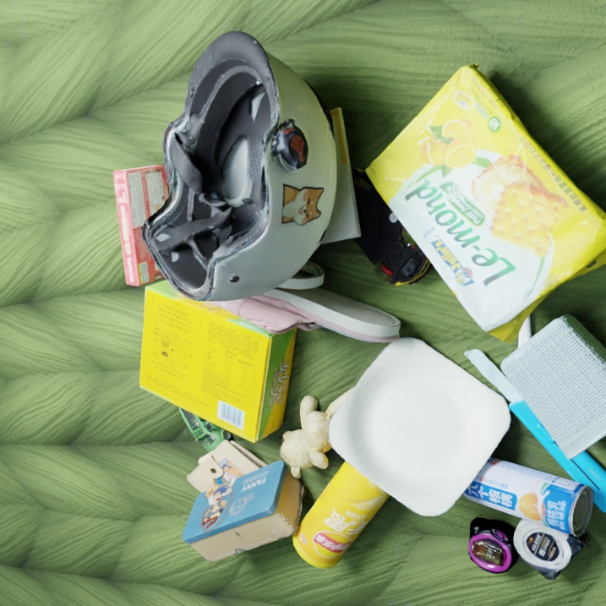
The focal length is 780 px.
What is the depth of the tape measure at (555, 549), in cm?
84.9
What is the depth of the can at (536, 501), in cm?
83.1
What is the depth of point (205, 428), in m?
1.084
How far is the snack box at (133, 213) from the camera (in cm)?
104.2
